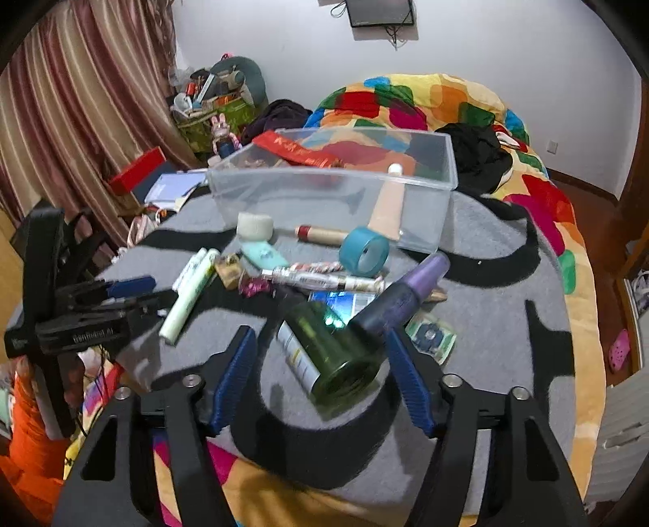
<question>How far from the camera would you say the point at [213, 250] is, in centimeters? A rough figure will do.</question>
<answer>24 cm</answer>
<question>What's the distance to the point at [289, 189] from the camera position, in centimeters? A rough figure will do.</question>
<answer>23 cm</answer>
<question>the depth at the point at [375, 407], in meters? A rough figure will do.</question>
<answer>0.13 m</answer>
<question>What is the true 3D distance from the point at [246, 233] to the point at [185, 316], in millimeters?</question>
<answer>100 mm</answer>
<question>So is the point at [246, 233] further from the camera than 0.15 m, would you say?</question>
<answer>yes</answer>
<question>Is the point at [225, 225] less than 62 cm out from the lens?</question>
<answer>yes</answer>
